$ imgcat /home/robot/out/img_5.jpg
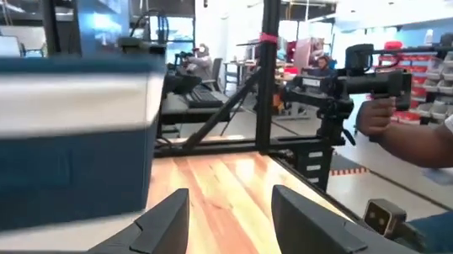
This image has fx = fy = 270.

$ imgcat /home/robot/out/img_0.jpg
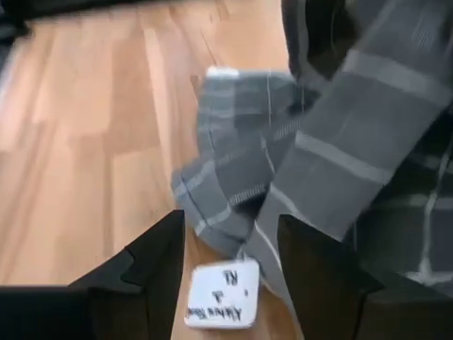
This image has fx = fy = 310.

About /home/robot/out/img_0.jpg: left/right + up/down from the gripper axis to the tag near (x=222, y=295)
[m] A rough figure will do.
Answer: 0.00 metres left, 0.07 metres down.
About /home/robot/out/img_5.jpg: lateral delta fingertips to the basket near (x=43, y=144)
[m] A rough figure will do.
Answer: 0.10 metres left.
